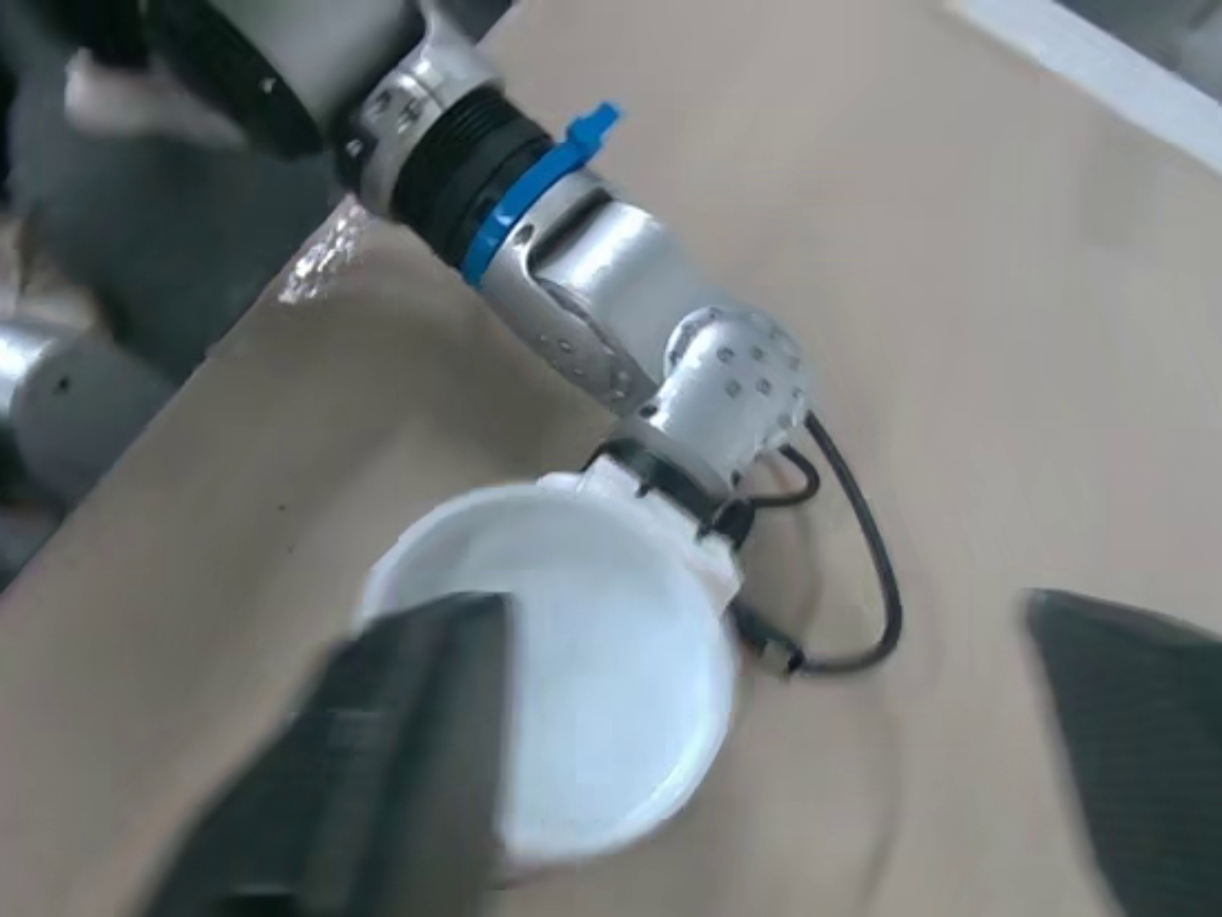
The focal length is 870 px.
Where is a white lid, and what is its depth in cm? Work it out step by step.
Pixel: (626, 668)
Edge pixels: (465, 496), (664, 818)
Span in the image = sqrt((664 - 465)^2 + (818 - 496)^2) = 379 px
Real span ≈ 7.2 cm
Depth = focal length * real span / span in the image = 870 * 7.2 / 379 = 16.5 cm
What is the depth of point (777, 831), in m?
0.314
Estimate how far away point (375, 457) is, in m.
0.330
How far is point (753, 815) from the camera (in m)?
0.313
